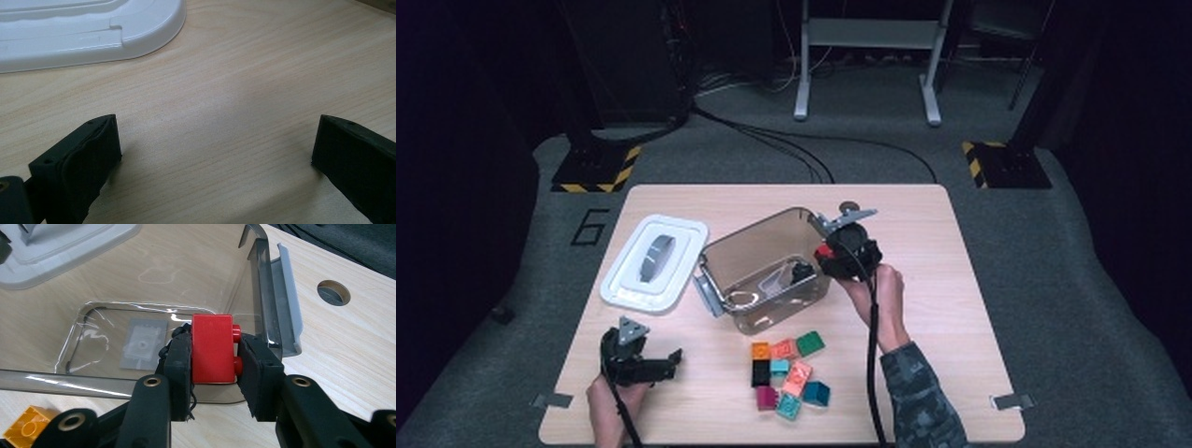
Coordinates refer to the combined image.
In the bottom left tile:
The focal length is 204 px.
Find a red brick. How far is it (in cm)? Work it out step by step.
Position in the image: (212, 348)
Opposite edges: (215, 314), (215, 383)
Apparent span = 383 - 314 = 69 px
Actual span: about 3.5 cm
Depth = focal length * actual span / apparent span = 204 * 3.5 / 69 = 10.3 cm
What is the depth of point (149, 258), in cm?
32.7
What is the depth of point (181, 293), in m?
0.297
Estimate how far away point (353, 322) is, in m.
0.284
